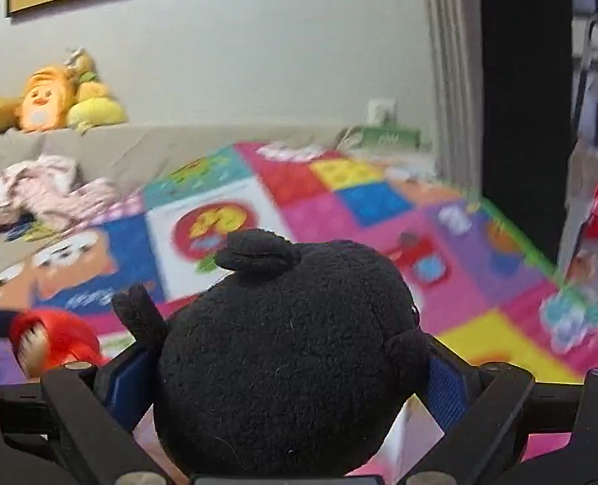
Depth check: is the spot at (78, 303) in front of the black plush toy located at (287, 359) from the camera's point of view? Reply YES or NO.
NO.

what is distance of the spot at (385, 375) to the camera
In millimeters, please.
Looks like 106 mm.

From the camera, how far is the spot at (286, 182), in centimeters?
Estimated at 79.3 cm.

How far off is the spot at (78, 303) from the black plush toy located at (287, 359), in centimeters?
approx 59.6 cm

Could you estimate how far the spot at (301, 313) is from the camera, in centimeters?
Around 10.7 cm.

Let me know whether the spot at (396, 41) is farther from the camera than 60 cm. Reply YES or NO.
YES.

